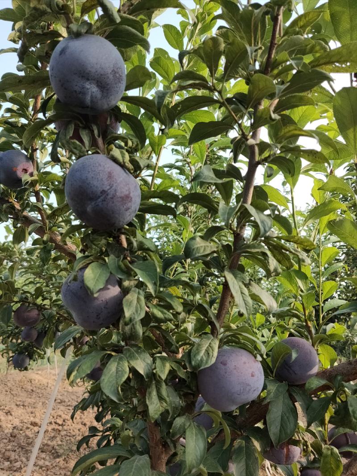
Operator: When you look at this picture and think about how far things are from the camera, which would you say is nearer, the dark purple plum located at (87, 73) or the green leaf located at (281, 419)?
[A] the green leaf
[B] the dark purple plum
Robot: B
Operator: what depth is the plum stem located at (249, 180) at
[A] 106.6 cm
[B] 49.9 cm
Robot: B
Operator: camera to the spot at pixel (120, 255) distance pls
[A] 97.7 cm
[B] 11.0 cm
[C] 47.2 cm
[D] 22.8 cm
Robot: C
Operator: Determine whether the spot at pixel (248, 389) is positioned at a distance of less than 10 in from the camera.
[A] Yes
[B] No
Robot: B
